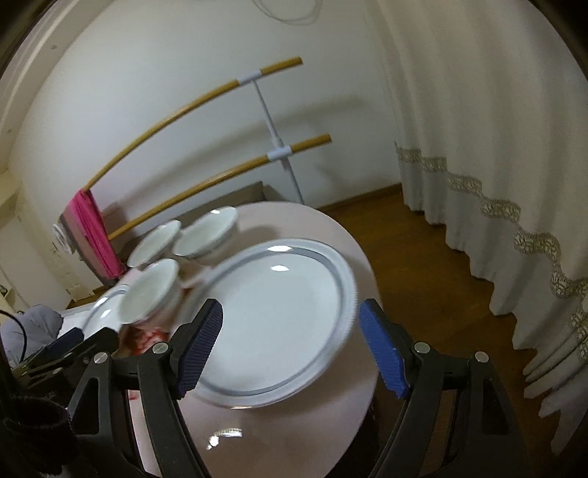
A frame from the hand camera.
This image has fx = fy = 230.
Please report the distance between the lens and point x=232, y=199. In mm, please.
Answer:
1438 millimeters.
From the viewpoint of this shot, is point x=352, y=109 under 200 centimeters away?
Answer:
Yes.
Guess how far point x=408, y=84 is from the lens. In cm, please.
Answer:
71 centimeters.
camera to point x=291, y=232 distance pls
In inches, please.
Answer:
13 inches.
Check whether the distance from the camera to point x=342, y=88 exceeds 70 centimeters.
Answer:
Yes.
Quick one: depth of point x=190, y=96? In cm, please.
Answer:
112 centimeters.
